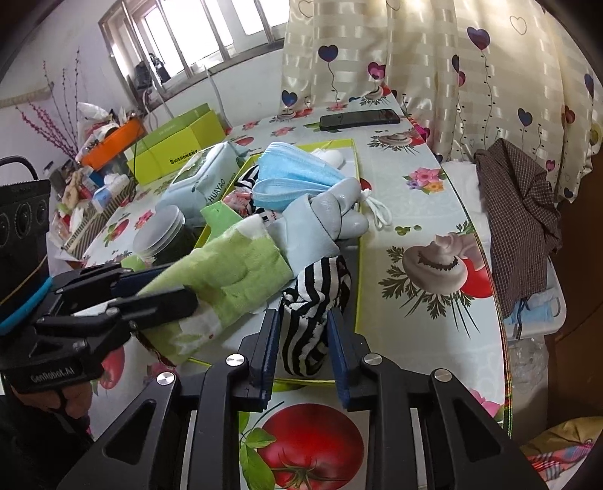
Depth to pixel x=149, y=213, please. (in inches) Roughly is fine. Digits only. 16
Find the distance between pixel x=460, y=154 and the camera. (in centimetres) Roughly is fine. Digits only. 50
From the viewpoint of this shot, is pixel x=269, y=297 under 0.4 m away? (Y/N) Y.
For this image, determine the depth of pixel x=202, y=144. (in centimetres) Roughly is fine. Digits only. 48
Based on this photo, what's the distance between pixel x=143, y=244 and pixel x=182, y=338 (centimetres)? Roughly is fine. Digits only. 14
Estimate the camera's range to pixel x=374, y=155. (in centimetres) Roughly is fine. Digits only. 30
